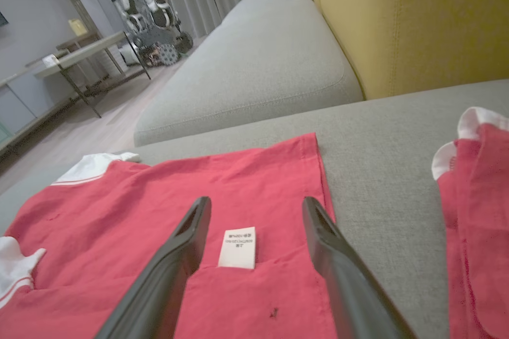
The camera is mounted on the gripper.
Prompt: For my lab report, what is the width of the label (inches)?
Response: Just about 1.1 inches.

